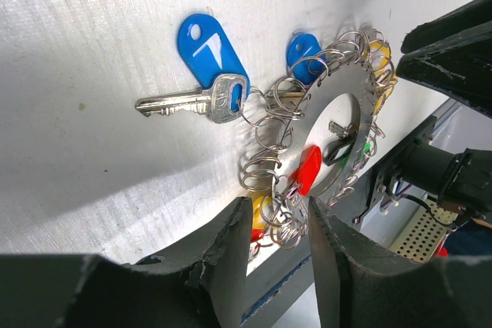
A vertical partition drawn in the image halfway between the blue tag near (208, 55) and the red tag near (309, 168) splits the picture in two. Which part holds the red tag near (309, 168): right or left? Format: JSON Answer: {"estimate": "right"}
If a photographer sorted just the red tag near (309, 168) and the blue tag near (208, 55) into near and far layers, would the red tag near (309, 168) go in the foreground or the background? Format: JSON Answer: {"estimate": "the background"}
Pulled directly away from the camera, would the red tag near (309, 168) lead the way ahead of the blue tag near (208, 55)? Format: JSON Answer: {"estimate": "yes"}
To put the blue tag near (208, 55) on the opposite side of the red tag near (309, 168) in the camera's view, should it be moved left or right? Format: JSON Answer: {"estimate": "right"}
